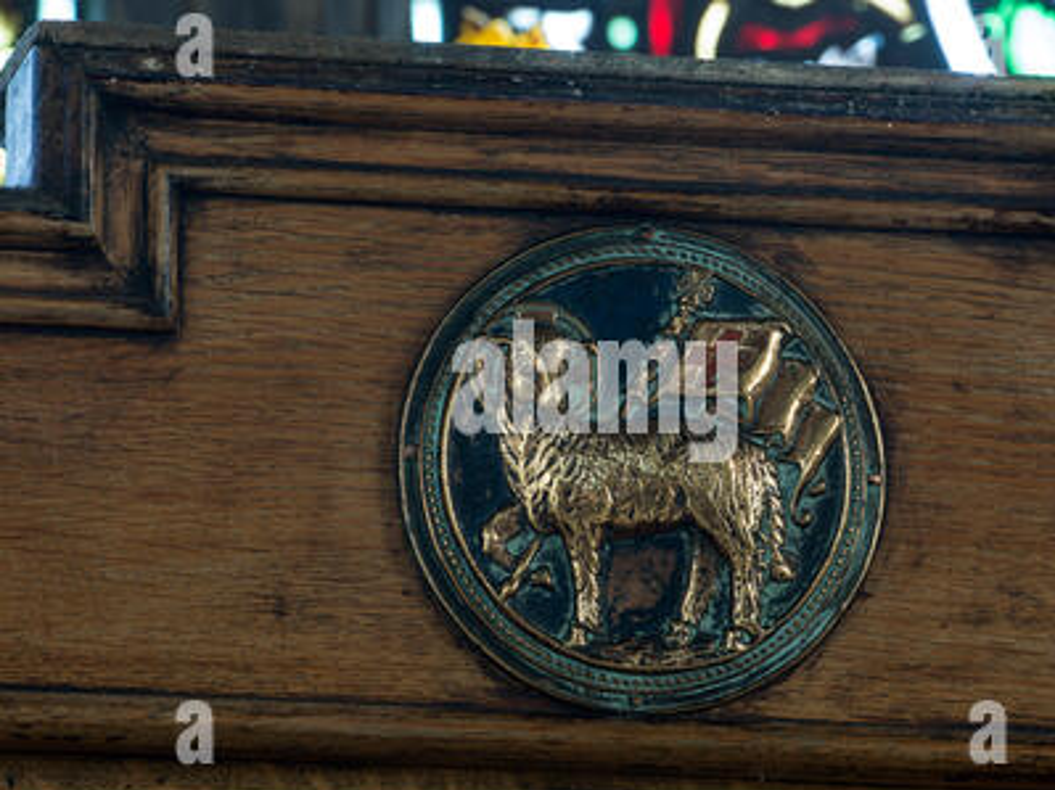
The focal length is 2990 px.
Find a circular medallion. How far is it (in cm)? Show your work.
Position in the image: (638, 471)
Edge pixels: (474, 291), (807, 651)
Size in pixels = √((807 − 474)² + (651 − 291)²) = 490 px
Real size ≈ 15.0 cm
Distance = focal length × real size / size in pixels = 2990 × 15.0 / 490 = 91.5 cm
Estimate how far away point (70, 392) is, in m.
0.905
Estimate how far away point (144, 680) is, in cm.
89.7
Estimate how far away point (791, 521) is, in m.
0.921
